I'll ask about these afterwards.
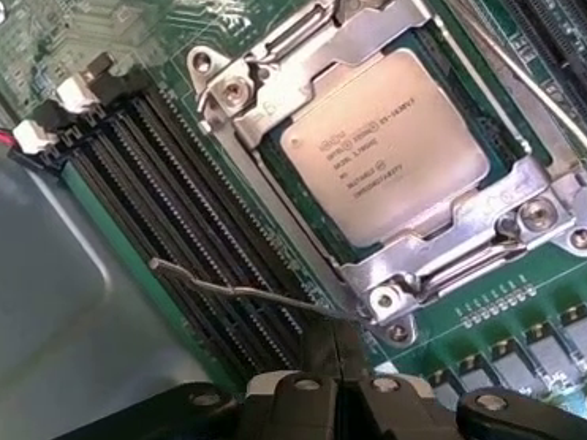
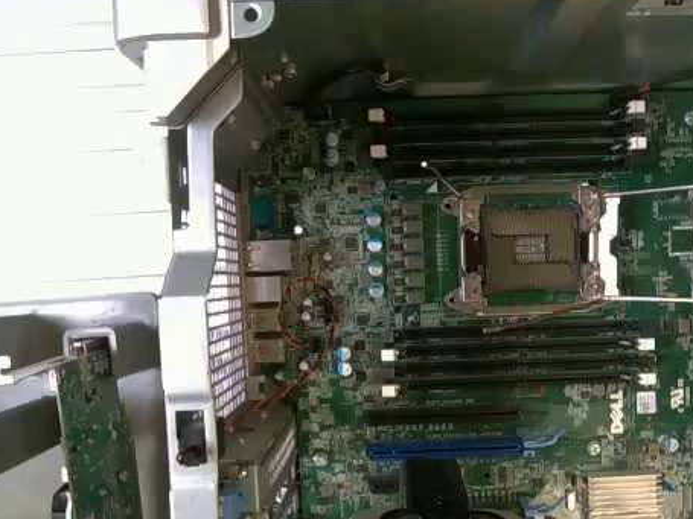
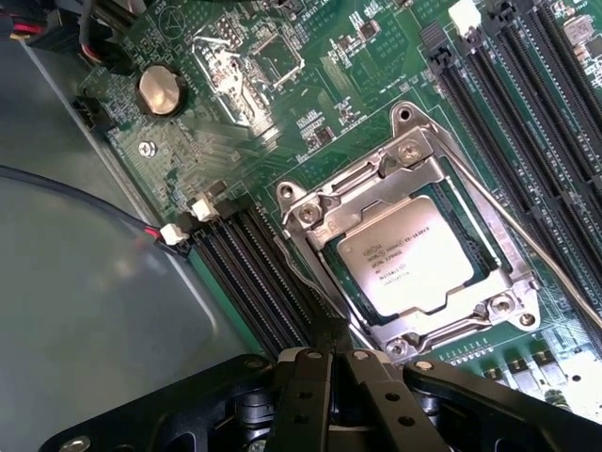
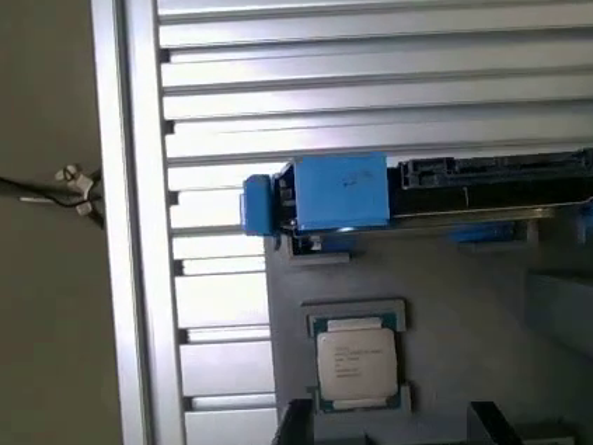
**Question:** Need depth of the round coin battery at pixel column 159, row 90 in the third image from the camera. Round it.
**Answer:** Looks like 6 in.

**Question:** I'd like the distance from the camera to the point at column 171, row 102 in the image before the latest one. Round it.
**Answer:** The camera is 6 in from the point at column 171, row 102 in the image before the latest one.

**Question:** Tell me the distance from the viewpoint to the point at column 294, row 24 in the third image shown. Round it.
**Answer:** It's 6 in away.

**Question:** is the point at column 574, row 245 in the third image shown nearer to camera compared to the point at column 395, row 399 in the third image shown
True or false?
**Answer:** False

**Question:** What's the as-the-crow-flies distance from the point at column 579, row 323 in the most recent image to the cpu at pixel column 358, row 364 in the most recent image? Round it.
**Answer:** About 5 in apart.

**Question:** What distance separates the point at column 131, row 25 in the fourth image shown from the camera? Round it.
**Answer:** 13 in, roughly.

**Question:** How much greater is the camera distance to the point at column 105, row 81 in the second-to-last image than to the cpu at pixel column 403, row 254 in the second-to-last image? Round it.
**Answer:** By about 1 in.

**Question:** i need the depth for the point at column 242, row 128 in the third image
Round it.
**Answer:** Around 6 in.

